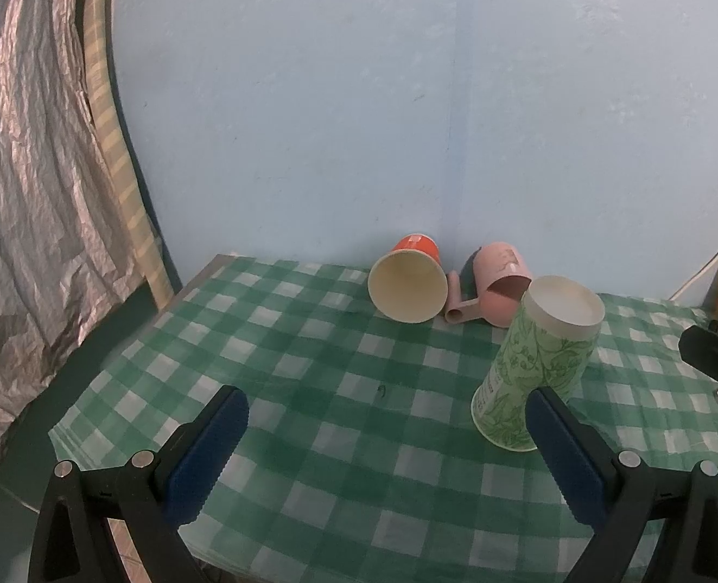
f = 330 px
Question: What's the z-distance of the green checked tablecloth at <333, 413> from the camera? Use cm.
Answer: 28.6 cm

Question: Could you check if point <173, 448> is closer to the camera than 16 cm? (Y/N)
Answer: Y

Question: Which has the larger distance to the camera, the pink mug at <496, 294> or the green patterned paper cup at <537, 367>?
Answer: The pink mug

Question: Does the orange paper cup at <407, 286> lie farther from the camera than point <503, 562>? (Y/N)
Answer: Y

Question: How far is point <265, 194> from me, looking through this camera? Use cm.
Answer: 46.7 cm

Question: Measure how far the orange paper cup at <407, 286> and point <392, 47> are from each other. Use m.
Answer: 0.290 m

